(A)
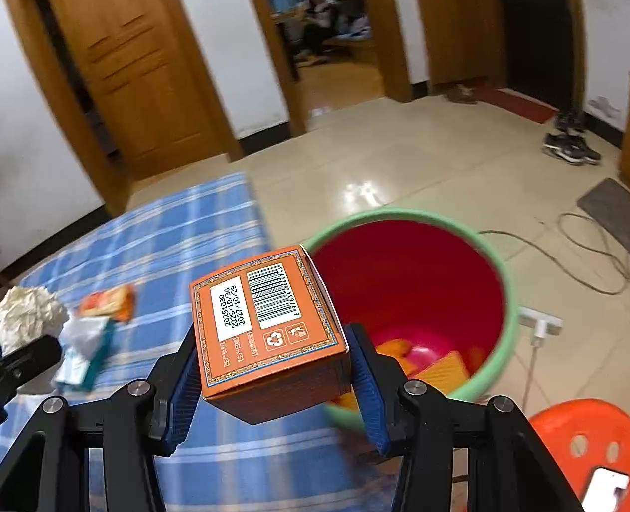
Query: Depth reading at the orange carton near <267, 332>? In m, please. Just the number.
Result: 0.08
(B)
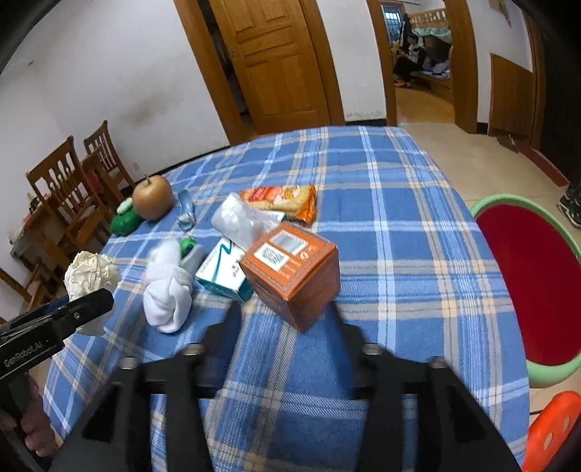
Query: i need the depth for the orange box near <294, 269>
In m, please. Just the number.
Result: 0.12
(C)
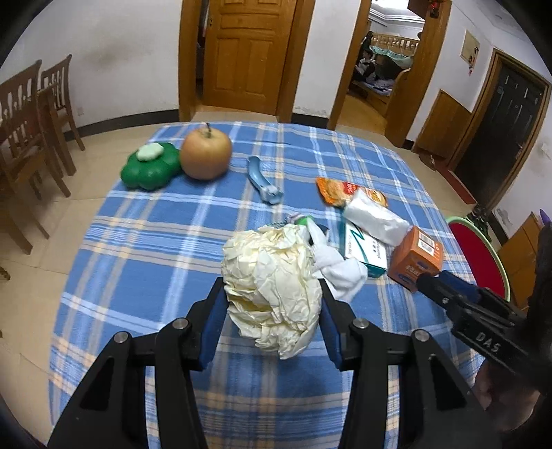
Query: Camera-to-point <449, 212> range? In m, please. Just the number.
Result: 1.34
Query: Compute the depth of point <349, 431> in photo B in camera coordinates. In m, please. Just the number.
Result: 0.09
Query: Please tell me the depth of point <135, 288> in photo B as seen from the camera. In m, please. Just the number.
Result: 0.22
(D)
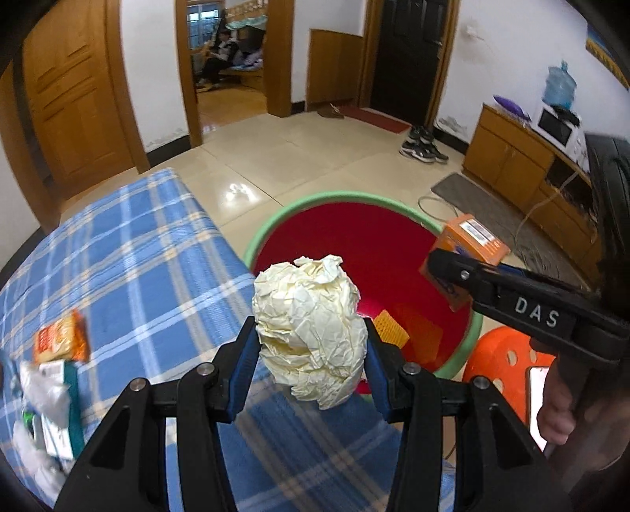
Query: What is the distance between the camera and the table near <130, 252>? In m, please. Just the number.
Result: 0.20
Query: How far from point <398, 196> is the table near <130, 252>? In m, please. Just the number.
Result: 1.25
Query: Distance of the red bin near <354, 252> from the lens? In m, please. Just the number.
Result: 0.35
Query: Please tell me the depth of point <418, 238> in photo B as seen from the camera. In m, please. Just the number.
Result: 0.17
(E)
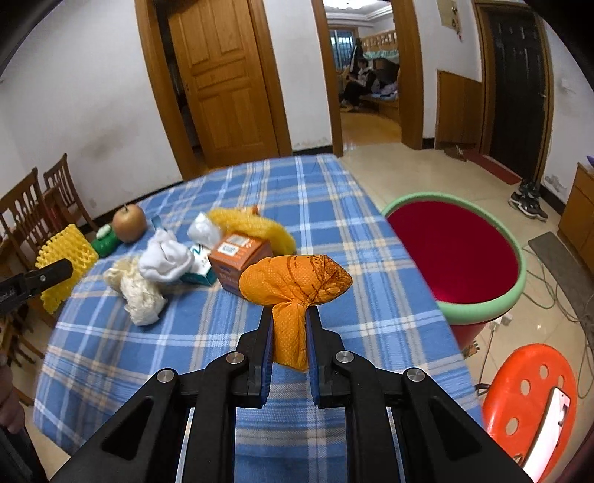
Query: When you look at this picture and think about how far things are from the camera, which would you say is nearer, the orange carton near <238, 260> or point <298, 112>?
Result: orange carton near <238, 260>
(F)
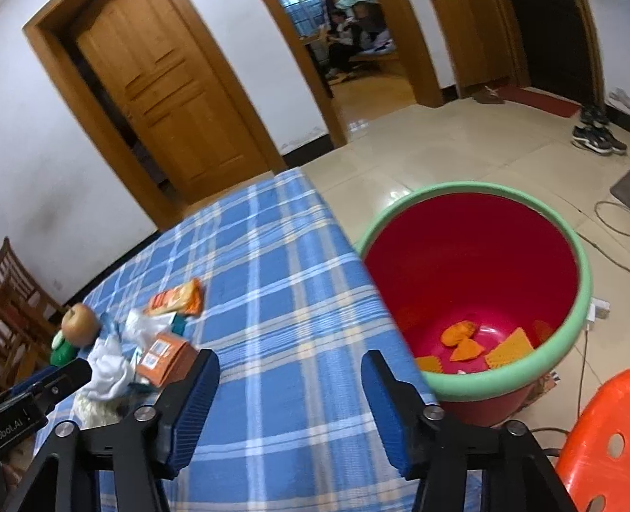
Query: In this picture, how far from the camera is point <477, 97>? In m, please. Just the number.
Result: 1.80
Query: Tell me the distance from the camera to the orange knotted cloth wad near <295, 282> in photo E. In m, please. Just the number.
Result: 0.12
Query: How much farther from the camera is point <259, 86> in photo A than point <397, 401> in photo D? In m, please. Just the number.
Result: 1.56
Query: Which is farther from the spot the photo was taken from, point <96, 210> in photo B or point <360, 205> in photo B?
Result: point <96, 210> in photo B
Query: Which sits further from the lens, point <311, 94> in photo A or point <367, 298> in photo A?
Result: point <311, 94> in photo A
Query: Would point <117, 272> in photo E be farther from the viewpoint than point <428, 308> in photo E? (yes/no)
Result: yes
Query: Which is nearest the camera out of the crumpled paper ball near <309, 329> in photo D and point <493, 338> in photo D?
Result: crumpled paper ball near <309, 329> in photo D
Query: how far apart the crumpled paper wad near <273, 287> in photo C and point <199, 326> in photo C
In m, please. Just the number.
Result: 0.04
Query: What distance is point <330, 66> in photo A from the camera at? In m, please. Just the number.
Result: 3.48
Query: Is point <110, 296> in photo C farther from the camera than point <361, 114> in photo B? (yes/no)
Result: no
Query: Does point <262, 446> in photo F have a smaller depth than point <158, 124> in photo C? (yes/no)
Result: yes
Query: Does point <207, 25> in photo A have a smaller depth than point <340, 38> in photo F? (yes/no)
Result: yes
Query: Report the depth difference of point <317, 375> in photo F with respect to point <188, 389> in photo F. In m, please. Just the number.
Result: 0.12
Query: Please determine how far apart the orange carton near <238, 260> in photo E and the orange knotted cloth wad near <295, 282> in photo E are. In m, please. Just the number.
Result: 0.09
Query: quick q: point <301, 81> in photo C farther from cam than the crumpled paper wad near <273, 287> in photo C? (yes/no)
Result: yes
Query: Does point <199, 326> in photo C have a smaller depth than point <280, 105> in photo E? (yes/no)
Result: yes
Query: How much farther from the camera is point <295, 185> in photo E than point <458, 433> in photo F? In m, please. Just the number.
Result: 0.32
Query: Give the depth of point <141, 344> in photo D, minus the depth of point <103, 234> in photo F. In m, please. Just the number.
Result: -1.57
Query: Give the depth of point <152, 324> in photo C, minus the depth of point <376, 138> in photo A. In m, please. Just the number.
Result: -1.54
